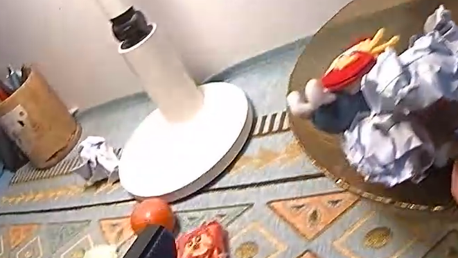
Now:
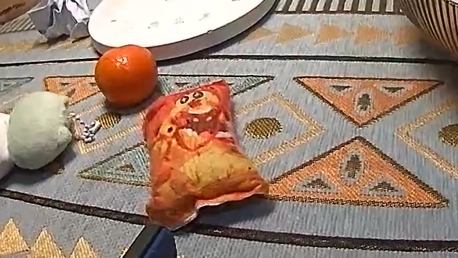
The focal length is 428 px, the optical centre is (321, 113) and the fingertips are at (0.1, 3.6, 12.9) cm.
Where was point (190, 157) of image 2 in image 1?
out of view
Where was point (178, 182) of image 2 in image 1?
out of view
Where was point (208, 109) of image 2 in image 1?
[205, 250]
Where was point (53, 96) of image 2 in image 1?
[107, 248]
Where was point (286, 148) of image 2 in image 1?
out of view
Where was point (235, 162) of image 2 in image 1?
out of view
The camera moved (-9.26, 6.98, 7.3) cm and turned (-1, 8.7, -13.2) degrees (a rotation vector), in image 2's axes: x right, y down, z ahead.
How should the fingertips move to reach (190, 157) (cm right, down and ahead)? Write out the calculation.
Match in image 1: out of view, so can't triangulate
Estimated depth ~ 17.9 cm
Right of the camera ~ -5.7 cm
Down from the camera ~ 1.9 cm
Offset = (right, down, depth) - fingertips = (-5.7, 1.9, 17.9) - (0.1, 3.6, 12.9) = (-5.8, -1.7, 5.0) cm
Between the fingers? no
